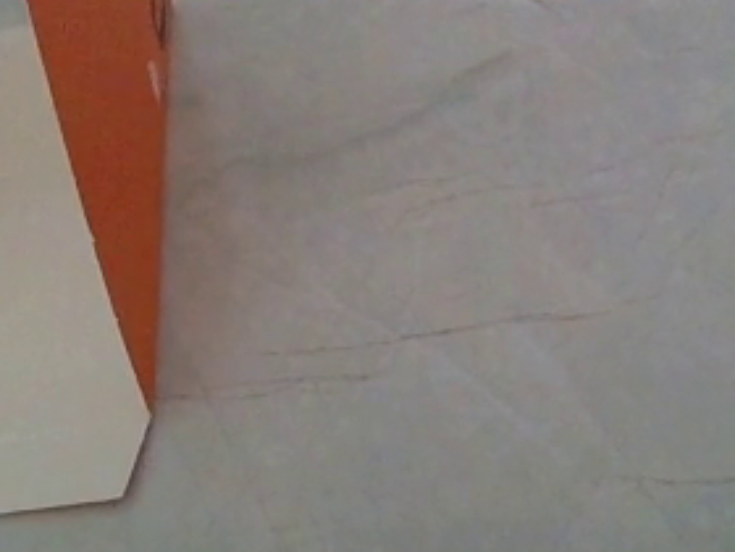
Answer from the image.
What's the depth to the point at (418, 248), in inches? 8.0 inches
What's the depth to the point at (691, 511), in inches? 6.7 inches
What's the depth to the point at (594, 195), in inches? 8.2 inches
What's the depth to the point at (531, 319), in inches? 7.6 inches
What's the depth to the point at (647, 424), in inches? 7.0 inches
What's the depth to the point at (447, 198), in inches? 8.3 inches
